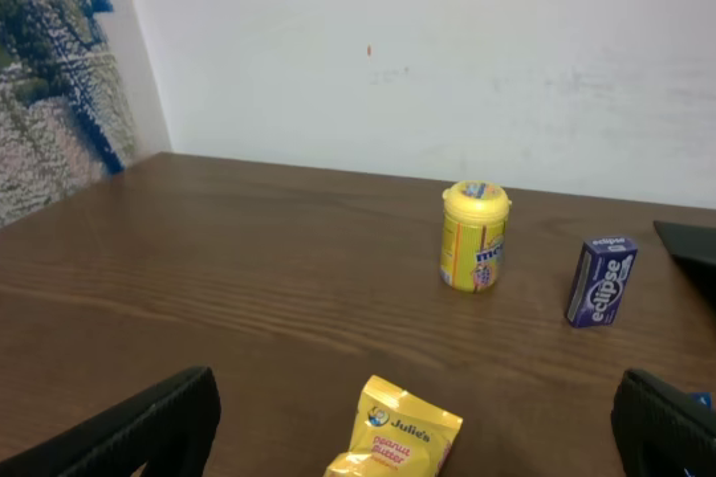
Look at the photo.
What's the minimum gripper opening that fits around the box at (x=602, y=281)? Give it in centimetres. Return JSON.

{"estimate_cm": 4}

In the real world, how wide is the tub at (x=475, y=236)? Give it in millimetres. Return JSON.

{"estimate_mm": 54}

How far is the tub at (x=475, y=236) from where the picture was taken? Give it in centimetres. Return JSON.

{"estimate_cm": 36}

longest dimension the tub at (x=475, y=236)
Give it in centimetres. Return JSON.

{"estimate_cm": 10}

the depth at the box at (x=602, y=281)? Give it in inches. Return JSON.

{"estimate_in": 13}

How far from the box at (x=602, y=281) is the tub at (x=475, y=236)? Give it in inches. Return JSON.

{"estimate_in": 4}

